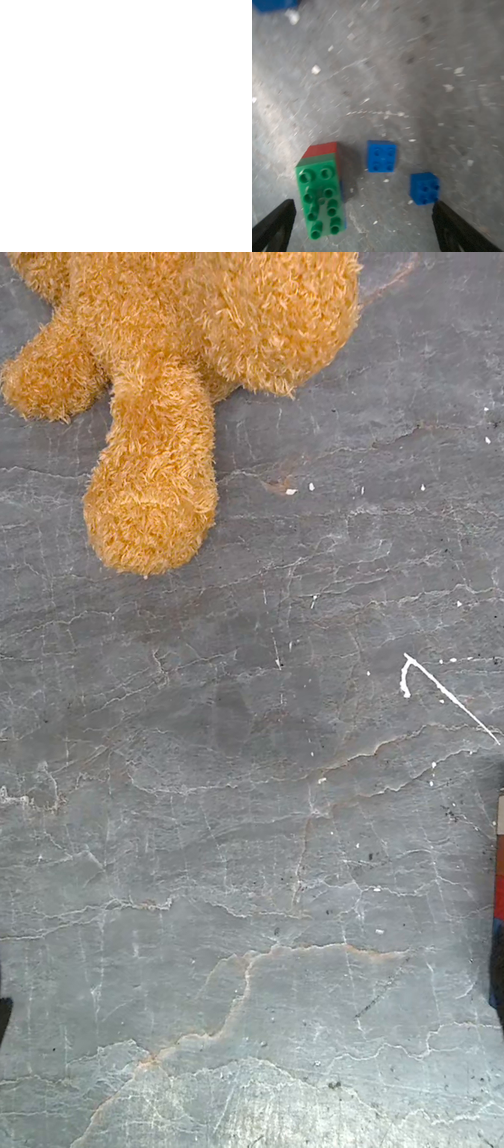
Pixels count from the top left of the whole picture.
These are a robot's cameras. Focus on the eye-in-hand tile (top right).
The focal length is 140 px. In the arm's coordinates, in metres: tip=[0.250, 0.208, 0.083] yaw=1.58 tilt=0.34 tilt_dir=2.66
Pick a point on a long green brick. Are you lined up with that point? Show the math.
Long green brick: pixel (321, 196)
Spot straight below the gripper: (355, 156)
Offset right in the image ≈ -0.033 m
Offset up in the image ≈ -0.008 m
Image right, in the arm's axes = (cos(yaw), sin(yaw)) = (cos(1.58), sin(1.58)) = (-0.009, 1.000)
Image up, in the arm's axes = (-sin(yaw), cos(yaw)) = (-1.000, -0.009)
Move = offset right × image right + offset up × image up = -0.033 × (-0.009, 1.000) + (-0.008) × (-1.000, -0.009) = (0.008, -0.033) m
Target = tip + move = (0.250, 0.208) + (0.008, -0.033) = (0.258, 0.175) m
Length of the move = √(0.008² + (-0.033)²) = 0.034 m
Lined up (within 0.02 m)? 0.034 ≥ 0.02, so no
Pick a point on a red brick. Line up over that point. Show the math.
Red brick: pixel (322, 149)
Spot straight below the gripper: (355, 156)
Offset right in the image ≈ -0.037 m
Offset up in the image ≈ 0.018 m
Image right, in the arm's axes = (cos(yaw), sin(yaw)) = (cos(1.58), sin(1.58)) = (-0.009, 1.000)
Image up, in the arm's axes = (-sin(yaw), cos(yaw)) = (-1.000, -0.009)
Move = offset right × image right + offset up × image up = -0.037 × (-0.009, 1.000) + 0.018 × (-1.000, -0.009) = (-0.018, -0.037) m
Target = tip + move = (0.250, 0.208) + (-0.018, -0.037) = (0.232, 0.171) m
Length of the move = √((-0.018)² + (-0.037)²) = 0.041 m
Lined up before moving (within 0.02 m)? 0.041 ≥ 0.02, so no
